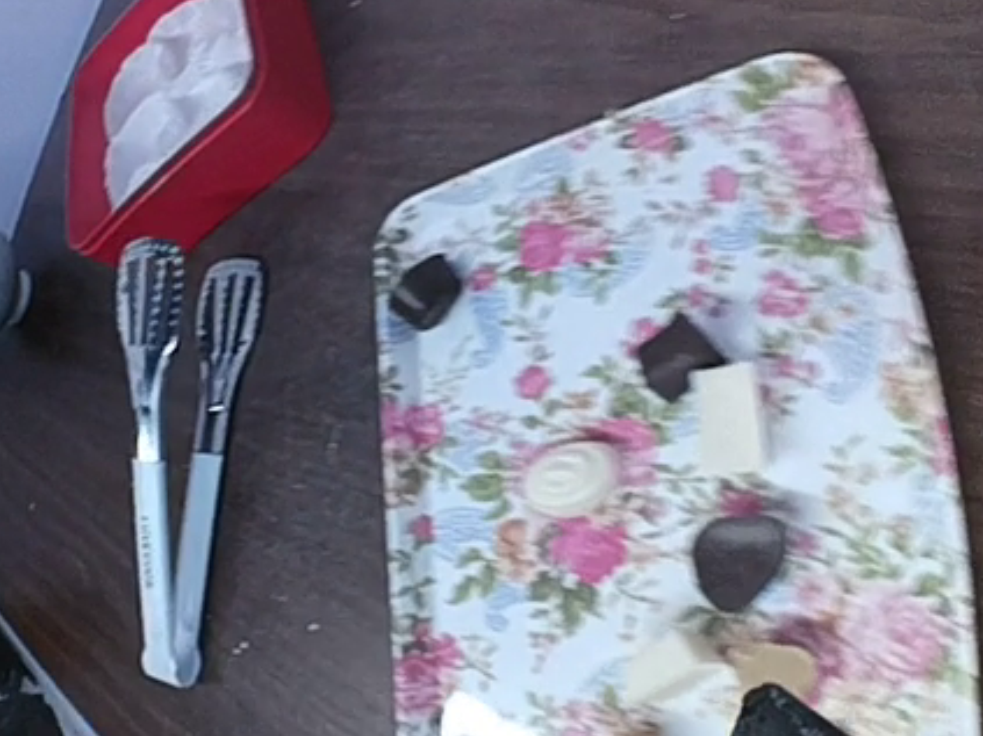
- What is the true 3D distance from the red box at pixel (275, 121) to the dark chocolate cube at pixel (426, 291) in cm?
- 14.4 centimeters
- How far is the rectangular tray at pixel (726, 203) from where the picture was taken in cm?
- 27.1 centimeters
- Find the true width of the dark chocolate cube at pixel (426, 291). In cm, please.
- 2.5 centimeters
